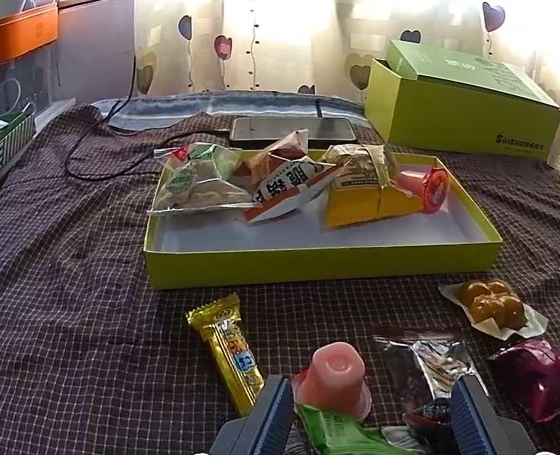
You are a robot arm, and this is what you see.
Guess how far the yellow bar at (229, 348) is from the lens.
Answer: ~21.8 centimeters
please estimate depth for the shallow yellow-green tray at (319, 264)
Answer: ~28.0 centimeters
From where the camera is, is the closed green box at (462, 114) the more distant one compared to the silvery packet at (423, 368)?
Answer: Yes
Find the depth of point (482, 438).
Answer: ~7.3 centimeters
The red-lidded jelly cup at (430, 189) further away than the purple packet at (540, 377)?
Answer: Yes
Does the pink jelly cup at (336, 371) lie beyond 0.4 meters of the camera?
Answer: No
